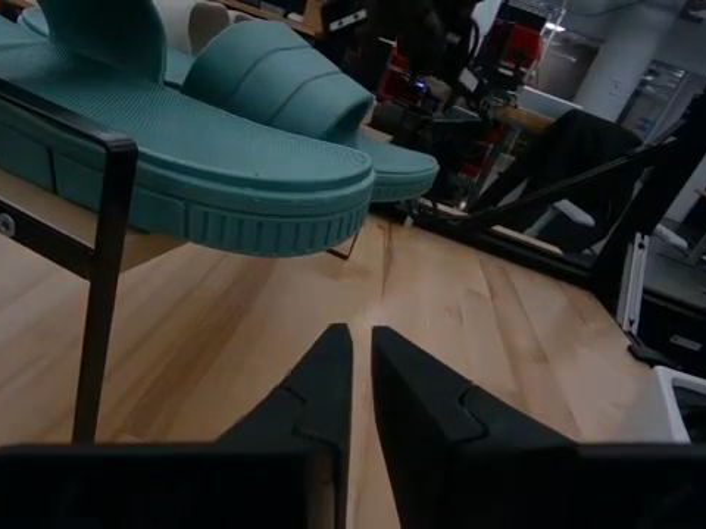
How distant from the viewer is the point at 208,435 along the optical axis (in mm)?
277

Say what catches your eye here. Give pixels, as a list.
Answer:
- teal slide (212, 162)

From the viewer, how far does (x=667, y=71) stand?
411.7 cm

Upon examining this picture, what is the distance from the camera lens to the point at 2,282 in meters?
0.323

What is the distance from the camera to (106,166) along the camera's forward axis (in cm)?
14.6

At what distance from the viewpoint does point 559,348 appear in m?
0.553

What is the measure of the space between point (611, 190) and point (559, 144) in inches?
63.84

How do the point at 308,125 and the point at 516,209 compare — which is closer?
the point at 308,125

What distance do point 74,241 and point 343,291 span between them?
0.342m

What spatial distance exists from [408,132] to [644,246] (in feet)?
1.278

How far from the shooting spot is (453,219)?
762mm

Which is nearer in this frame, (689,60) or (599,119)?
(599,119)

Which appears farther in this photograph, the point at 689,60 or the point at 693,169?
the point at 689,60

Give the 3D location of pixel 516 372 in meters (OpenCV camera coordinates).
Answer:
(0.157, 0.105, 0.470)

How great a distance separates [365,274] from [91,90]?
0.374m

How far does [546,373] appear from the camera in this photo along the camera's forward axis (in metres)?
0.489

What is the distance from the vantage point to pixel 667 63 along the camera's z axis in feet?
13.478

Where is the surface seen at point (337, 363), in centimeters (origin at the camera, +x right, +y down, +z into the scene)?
(-0.3, 1.7, 8.4)
